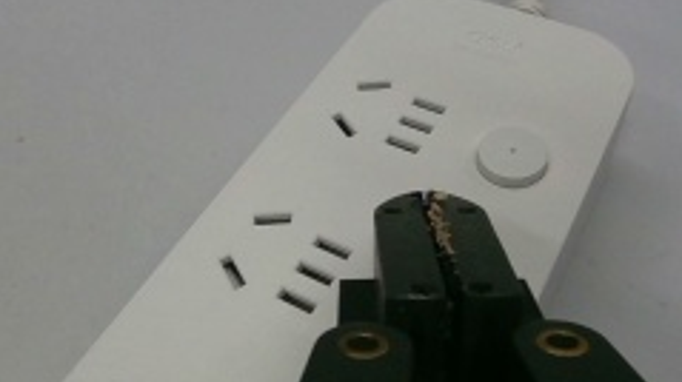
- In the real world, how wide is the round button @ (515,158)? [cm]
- Close to 1.4 centimetres.
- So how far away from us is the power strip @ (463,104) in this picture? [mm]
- About 139 millimetres from the camera.
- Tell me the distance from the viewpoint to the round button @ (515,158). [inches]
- Its depth is about 5.0 inches.
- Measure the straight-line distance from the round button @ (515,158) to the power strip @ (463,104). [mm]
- Looks like 20 millimetres.
